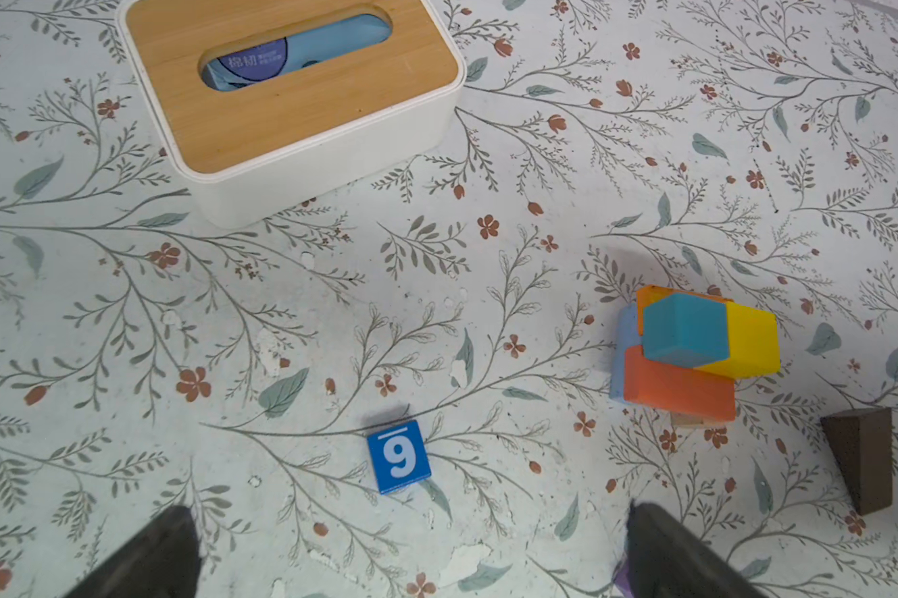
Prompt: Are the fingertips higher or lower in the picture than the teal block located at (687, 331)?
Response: lower

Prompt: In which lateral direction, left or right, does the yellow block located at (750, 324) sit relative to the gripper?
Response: right

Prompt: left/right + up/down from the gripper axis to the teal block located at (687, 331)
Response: 5.6 in to the right, 1.7 in down

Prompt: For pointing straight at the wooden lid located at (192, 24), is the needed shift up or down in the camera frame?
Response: up

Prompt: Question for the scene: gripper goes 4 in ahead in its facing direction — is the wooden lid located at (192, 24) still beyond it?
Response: yes

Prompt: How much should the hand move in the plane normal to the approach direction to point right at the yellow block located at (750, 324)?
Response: 7.1 in to the right, 1.8 in down

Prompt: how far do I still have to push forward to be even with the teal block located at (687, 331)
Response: 5.3 in

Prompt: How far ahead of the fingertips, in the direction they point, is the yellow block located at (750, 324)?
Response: 5.6 in

